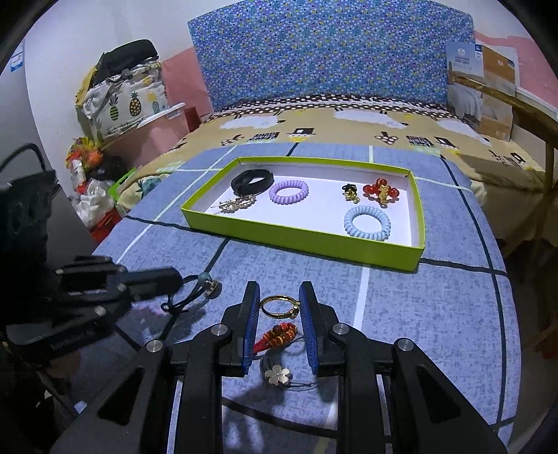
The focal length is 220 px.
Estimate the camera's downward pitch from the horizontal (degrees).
41
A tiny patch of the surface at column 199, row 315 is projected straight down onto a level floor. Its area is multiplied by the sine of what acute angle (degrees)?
90
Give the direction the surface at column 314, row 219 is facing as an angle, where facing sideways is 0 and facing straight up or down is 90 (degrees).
89
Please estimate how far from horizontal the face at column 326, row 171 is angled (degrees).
76
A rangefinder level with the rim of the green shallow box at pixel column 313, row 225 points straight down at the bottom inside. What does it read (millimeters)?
30
